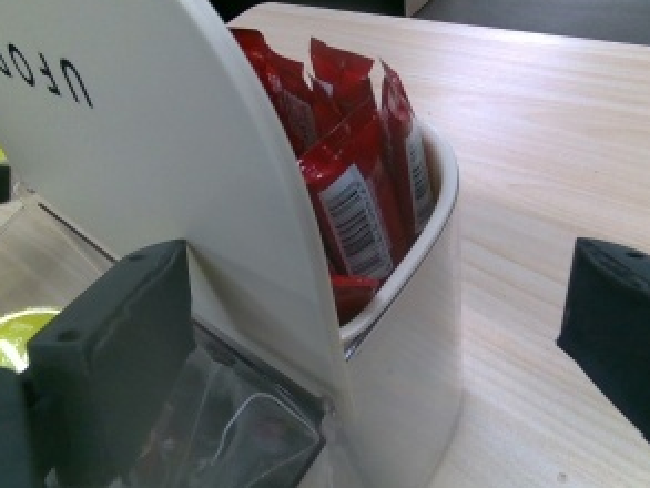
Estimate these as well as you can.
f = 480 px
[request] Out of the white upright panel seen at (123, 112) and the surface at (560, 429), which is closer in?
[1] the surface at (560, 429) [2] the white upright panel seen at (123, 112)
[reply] [2]
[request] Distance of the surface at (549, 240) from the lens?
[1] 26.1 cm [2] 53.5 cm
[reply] [1]
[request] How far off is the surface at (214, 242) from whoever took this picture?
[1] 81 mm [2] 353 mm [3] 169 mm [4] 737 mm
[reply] [1]
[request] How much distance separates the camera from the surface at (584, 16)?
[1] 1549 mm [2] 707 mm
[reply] [1]
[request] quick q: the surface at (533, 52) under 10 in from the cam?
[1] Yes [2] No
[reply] [2]
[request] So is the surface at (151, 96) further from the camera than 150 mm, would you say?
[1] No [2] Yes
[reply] [1]
